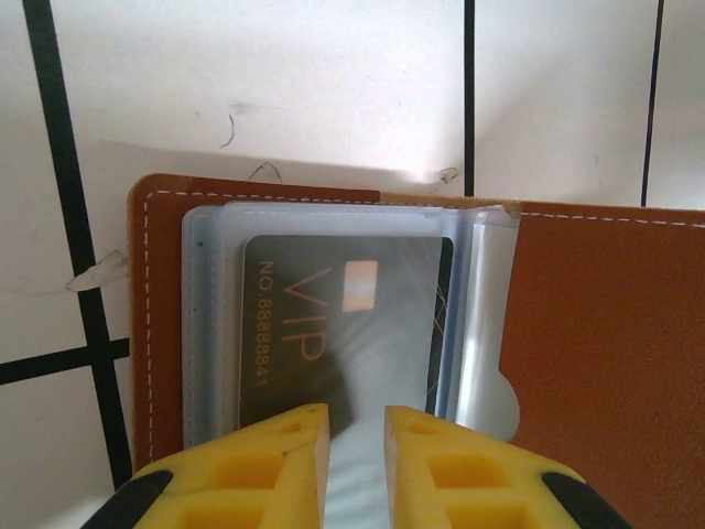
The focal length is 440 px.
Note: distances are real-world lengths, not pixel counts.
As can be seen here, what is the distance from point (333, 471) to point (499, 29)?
0.129 m

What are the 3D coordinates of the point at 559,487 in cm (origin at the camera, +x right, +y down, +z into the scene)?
(2.9, 3.0, 5.9)

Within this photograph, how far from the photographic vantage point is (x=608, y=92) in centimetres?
15.6

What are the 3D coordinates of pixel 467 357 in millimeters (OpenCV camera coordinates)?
(30, 23, 111)

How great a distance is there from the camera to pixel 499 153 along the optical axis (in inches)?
5.24

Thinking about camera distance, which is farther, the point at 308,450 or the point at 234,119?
the point at 234,119

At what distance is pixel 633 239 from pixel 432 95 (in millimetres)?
62

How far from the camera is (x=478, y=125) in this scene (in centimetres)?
12.7

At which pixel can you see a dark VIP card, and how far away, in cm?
(343,332), 9.5 cm

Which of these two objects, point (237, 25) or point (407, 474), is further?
point (237, 25)

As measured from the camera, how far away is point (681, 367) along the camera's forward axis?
80mm

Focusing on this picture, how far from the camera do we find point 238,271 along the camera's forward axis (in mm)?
79

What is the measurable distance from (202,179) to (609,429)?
97 mm

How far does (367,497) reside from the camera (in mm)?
112

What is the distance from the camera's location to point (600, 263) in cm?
8.6

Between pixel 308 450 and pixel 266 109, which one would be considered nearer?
pixel 308 450

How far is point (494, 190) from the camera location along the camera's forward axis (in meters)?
0.134
